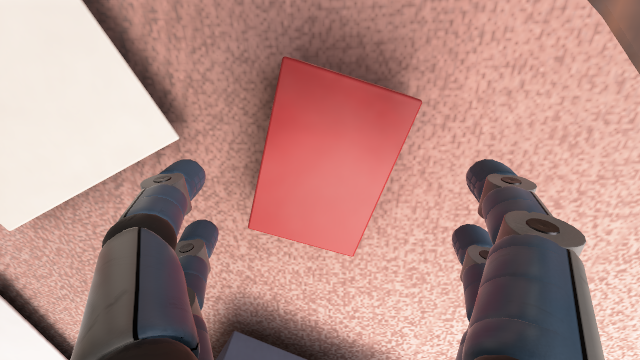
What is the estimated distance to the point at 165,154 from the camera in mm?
227

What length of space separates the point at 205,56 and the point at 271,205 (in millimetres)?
125

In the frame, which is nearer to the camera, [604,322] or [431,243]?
[431,243]

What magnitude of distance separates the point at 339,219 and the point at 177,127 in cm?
15.9

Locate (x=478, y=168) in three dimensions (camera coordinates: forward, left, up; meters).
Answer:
(0.115, -0.073, 0.005)

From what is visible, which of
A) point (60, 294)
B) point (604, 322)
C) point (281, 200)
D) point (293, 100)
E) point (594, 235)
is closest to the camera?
point (293, 100)

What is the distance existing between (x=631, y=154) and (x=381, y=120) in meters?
0.218

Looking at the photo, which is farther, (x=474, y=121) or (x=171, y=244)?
(x=474, y=121)

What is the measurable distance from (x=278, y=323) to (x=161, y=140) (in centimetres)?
25.0

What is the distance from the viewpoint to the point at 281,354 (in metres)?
0.279

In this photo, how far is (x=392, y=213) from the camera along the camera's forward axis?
0.782 feet

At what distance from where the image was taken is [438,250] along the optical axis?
25.3 centimetres

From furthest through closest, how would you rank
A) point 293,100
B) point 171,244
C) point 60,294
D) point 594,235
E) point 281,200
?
point 60,294 → point 594,235 → point 281,200 → point 293,100 → point 171,244

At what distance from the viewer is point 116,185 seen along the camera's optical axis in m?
0.244

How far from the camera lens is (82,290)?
1.014 ft

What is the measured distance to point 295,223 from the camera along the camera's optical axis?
0.196 m

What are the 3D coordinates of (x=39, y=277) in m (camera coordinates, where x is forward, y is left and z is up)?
(0.304, 0.341, -0.118)

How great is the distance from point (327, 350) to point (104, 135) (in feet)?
1.119

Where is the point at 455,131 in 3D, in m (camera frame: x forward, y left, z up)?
(0.204, -0.110, 0.039)

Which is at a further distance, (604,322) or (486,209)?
(604,322)

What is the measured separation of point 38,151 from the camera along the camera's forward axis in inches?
8.24

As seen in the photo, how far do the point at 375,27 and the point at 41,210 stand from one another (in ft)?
1.097

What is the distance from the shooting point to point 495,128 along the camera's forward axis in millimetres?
201
